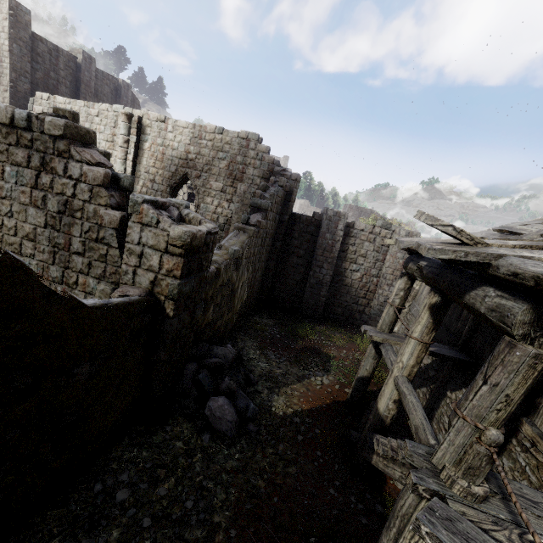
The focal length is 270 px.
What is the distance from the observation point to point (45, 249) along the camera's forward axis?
21.1 feet

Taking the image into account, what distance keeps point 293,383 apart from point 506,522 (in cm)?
642

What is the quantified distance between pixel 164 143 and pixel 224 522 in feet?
55.3

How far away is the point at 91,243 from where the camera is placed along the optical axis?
612 cm

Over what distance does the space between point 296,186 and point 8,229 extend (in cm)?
1160

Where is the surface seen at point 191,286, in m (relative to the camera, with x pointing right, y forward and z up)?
(-1.73, 5.84, -0.32)

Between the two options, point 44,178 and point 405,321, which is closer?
point 44,178

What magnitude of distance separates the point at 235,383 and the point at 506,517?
6189 mm

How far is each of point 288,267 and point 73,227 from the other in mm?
11407

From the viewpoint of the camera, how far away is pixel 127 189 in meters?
6.23

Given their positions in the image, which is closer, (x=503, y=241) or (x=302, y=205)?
(x=503, y=241)

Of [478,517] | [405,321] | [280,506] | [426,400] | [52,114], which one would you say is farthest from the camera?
[405,321]

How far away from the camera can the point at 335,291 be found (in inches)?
647

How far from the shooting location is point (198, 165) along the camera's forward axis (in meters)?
15.3

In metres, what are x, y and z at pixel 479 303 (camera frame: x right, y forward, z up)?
(2.79, 3.64, -0.43)

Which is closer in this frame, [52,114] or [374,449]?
[374,449]

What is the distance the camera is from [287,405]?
7758mm

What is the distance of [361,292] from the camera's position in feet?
53.9

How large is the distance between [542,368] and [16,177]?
9.95m

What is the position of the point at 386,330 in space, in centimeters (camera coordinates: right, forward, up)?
(323, 762, -165)

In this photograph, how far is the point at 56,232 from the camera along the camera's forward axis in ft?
20.6

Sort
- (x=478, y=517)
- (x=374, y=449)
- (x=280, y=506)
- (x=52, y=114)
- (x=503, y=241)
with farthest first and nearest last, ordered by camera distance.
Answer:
(x=52, y=114) > (x=374, y=449) > (x=280, y=506) > (x=503, y=241) > (x=478, y=517)

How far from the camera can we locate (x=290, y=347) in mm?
11578
